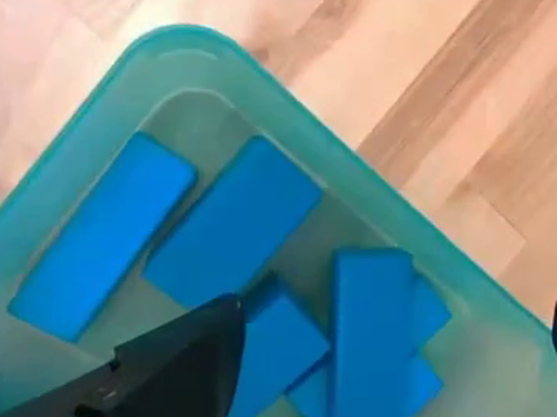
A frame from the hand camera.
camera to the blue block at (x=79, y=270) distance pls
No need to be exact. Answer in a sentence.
The depth is 17 centimetres.

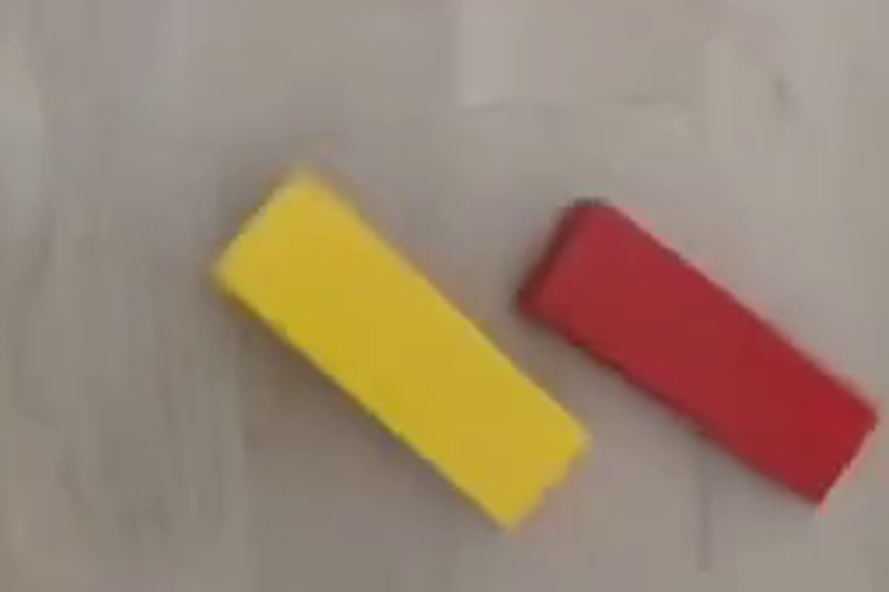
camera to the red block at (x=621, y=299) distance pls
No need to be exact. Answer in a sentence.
The depth is 22 centimetres.

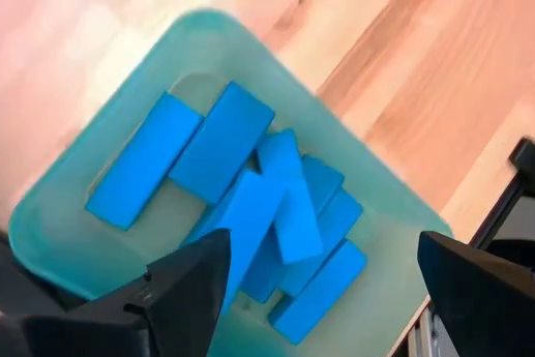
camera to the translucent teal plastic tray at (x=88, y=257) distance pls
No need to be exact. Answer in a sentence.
The depth is 16 centimetres.

